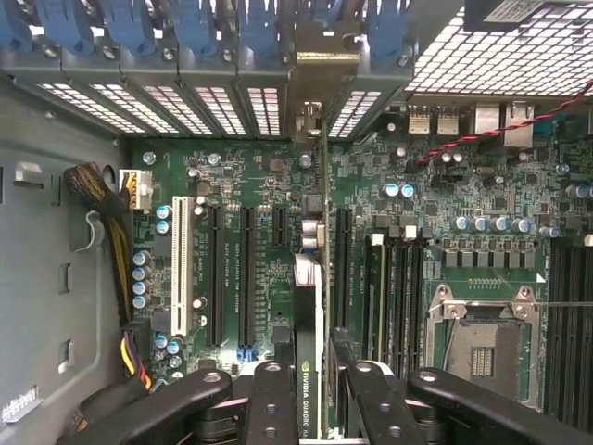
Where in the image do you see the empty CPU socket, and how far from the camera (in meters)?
(482, 348), 0.239 meters

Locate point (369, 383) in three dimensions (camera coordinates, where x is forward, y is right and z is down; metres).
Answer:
(0.100, 0.020, 0.043)

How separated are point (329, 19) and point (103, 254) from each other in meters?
0.17

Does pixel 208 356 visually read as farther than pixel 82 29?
Yes

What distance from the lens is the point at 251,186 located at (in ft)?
0.77

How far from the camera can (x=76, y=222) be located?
7.26 inches

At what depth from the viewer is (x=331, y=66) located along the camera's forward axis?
0.403 feet

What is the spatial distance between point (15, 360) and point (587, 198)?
32.9 cm

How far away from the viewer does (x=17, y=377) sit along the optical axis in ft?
0.48

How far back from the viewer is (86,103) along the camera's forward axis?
0.16 meters

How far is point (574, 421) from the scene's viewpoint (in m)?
0.24

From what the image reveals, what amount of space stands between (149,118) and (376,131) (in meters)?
0.14

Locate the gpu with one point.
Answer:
[308,316]

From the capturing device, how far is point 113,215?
180 millimetres

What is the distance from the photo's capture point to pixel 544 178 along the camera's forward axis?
0.24 m

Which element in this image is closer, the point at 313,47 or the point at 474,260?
the point at 313,47

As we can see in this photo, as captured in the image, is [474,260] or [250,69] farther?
[474,260]

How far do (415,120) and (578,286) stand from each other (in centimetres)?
15.6

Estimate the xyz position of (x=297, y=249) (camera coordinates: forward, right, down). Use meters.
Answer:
(0.235, 0.002, 0.015)
